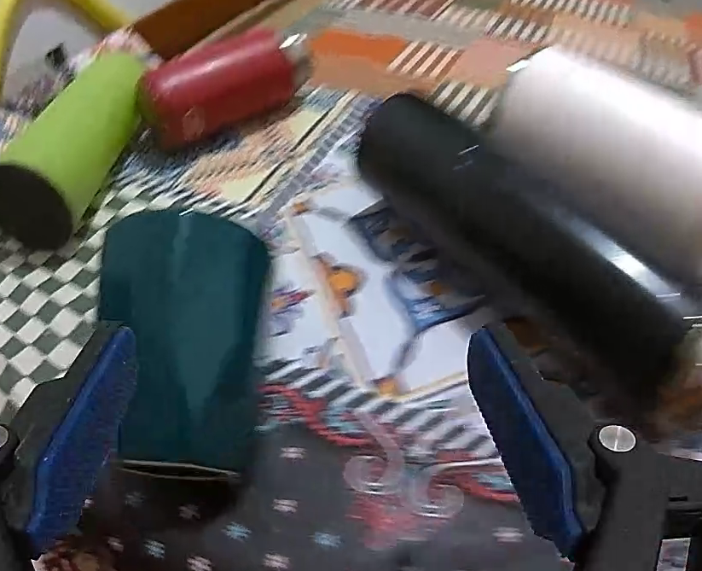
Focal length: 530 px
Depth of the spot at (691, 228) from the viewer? About 19.7cm.
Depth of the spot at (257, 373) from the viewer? About 18.6cm.
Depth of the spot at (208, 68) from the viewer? About 32.7cm.
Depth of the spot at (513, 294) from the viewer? About 21.5cm.
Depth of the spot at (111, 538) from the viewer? About 17.7cm.
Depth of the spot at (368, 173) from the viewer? About 25.9cm.
